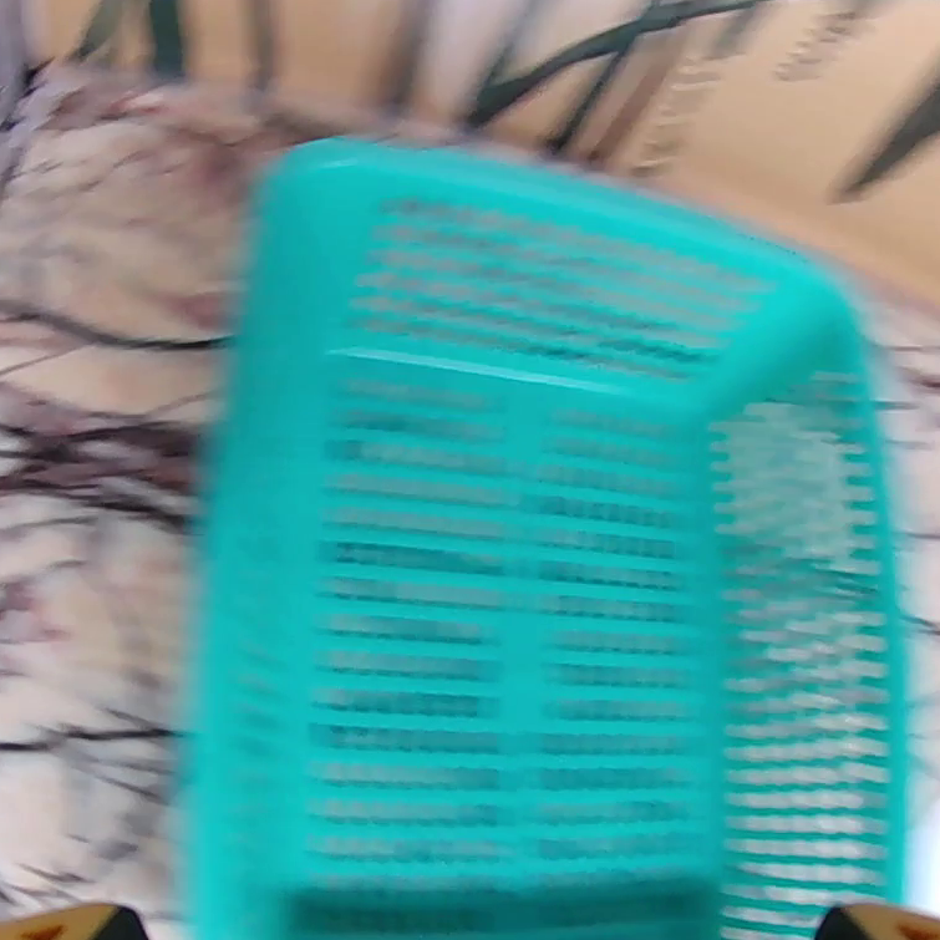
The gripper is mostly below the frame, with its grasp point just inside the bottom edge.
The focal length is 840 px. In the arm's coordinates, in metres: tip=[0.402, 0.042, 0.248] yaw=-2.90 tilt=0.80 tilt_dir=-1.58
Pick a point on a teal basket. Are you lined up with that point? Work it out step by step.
Teal basket: pixel (532, 608)
Where the gripper would land, going straight down: (296, 834)
Gap right in the image: about 0.099 m
Gap up in the image: about 0.097 m
Image right, in the arm's axes = (cos(yaw), sin(yaw)) = (cos(-2.90), sin(-2.90)) = (-0.971, -0.239)
Image up, in the arm's axes = (-sin(yaw), cos(yaw)) = (0.239, -0.971)
Move = gap right * image right + gap up * image up = 0.099 * (-0.971, -0.239) + 0.097 * (0.239, -0.971) = (-0.073, -0.118) m
Target = tip + move = (0.402, 0.042) + (-0.073, -0.118) = (0.329, -0.076) m
Length of the move = sqrt((-0.073)^2 + (-0.118)^2) = 0.139 m
Lined up (within 0.02 m)? 0.139 >= 0.02, so no
